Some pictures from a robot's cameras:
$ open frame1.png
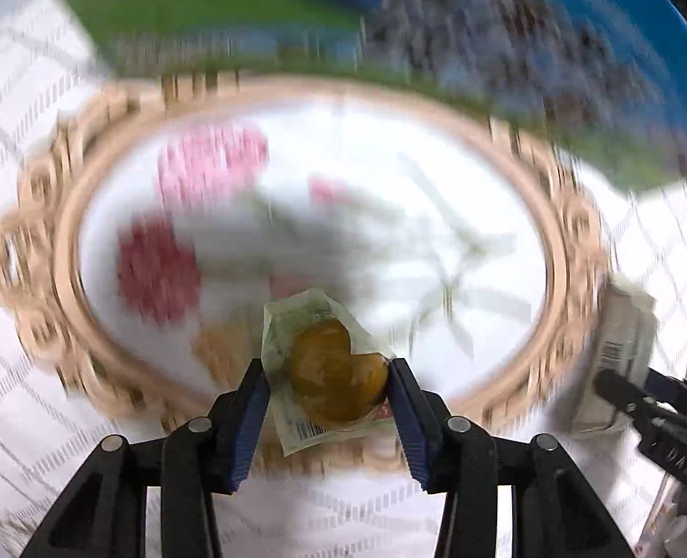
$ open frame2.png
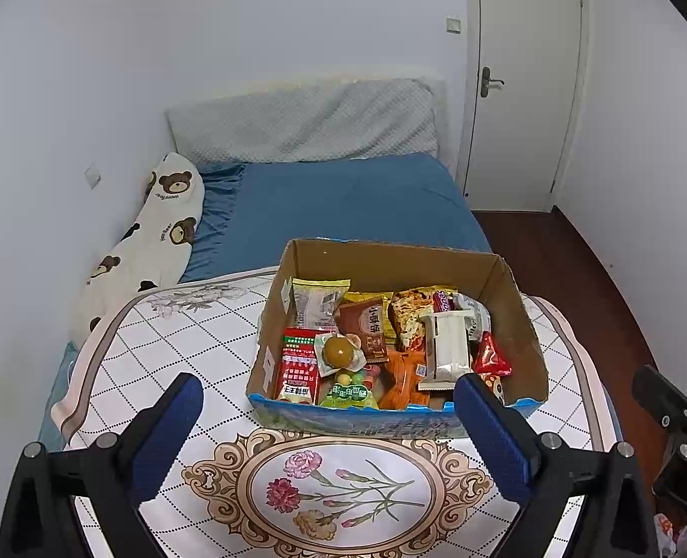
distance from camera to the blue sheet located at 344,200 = 1301 mm.
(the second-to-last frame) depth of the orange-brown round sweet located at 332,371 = 93 mm.
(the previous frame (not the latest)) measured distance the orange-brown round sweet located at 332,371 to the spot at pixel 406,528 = 118 mm.
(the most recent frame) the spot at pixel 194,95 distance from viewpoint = 1319 mm.
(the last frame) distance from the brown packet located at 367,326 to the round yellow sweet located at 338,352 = 56 mm.
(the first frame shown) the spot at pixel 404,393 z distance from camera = 90 mm.
